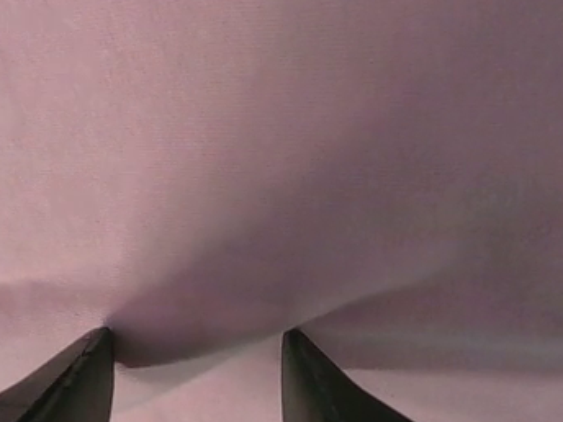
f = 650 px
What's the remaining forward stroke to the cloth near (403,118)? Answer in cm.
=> About 1.0 centimetres, forward only.
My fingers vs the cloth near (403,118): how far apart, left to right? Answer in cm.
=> About 3.7 centimetres right.
